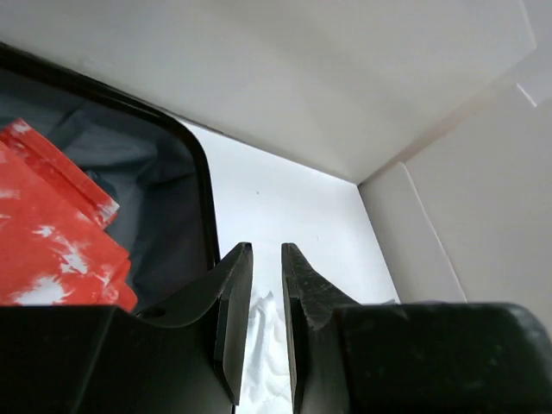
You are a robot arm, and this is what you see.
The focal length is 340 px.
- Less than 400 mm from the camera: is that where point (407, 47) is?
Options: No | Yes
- No
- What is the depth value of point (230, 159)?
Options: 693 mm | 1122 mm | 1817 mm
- 693 mm
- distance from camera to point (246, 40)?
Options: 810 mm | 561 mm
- 561 mm
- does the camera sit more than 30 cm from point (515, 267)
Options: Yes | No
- Yes
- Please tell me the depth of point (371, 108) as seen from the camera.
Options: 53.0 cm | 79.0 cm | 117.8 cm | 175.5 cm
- 79.0 cm
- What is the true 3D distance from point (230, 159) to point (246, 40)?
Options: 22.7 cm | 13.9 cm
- 22.7 cm
